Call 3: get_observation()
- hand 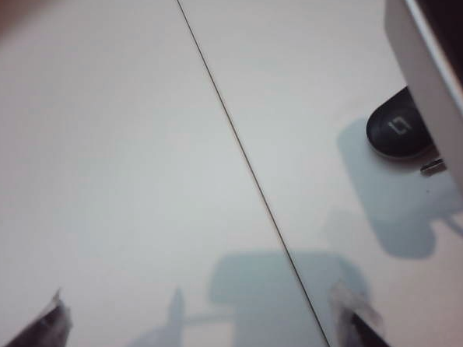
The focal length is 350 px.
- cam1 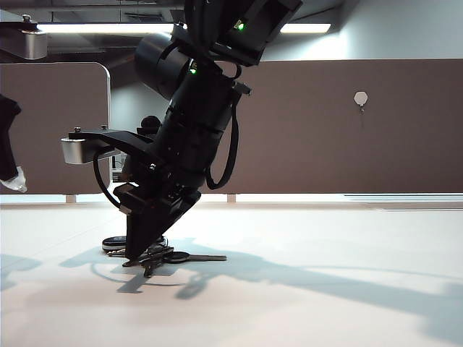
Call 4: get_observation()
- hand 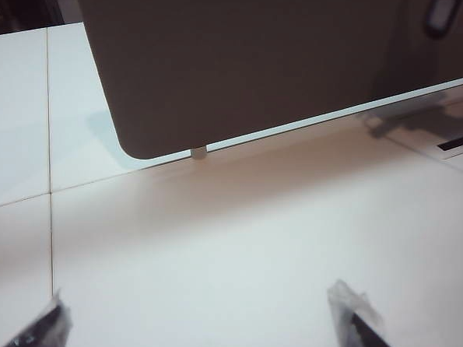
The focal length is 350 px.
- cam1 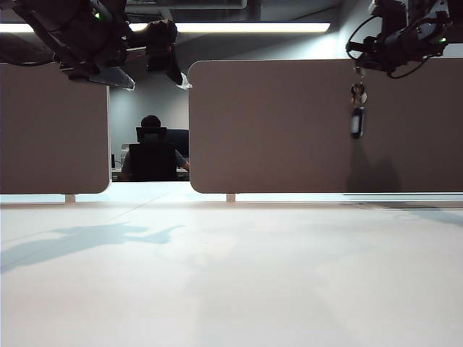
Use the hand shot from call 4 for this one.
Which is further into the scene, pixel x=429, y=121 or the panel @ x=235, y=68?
pixel x=429, y=121
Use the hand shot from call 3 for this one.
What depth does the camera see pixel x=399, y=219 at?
18.7 cm
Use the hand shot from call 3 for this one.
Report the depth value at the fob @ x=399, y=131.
18.7 cm
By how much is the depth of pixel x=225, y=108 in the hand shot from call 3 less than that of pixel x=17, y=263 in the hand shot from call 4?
12.4 cm
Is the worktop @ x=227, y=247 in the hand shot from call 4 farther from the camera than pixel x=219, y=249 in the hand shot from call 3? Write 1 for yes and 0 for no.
1
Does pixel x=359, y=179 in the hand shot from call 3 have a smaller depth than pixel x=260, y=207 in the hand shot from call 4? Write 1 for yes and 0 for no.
1
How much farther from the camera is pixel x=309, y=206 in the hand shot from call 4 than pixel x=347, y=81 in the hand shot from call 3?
20.3 cm
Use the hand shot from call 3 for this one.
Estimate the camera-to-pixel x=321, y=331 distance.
18.3 cm
